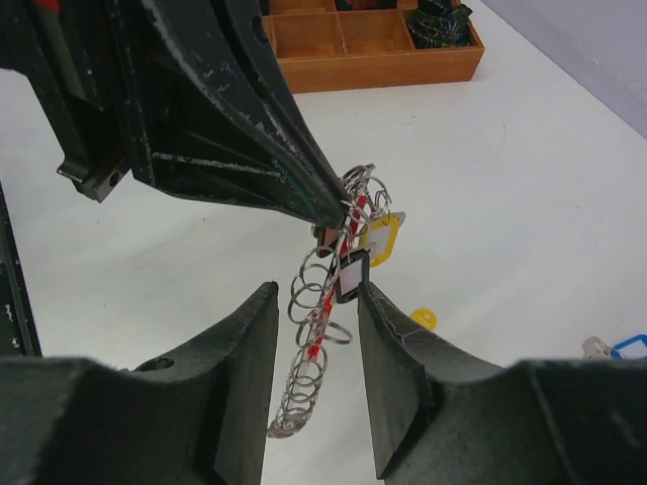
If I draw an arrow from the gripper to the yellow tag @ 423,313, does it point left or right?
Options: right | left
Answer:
right
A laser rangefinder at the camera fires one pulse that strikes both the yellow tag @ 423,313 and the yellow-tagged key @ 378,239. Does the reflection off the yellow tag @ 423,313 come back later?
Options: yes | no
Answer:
yes
